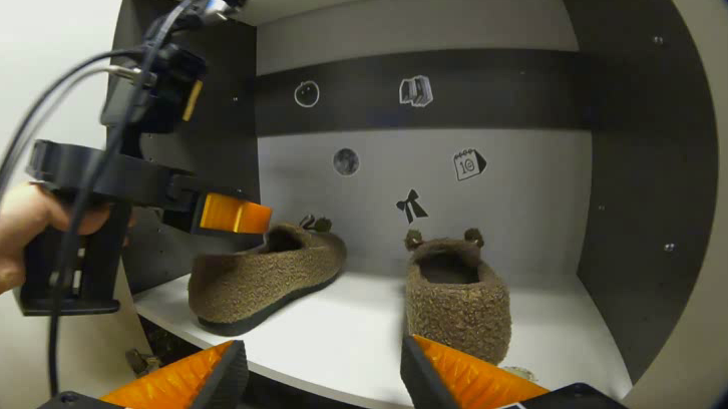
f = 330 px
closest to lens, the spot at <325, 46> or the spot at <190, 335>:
The spot at <190, 335>.
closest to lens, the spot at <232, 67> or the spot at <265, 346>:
The spot at <265, 346>.
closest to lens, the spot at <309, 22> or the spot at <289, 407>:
The spot at <289, 407>.
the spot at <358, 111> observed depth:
43 centimeters.
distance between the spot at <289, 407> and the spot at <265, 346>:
21 centimeters.
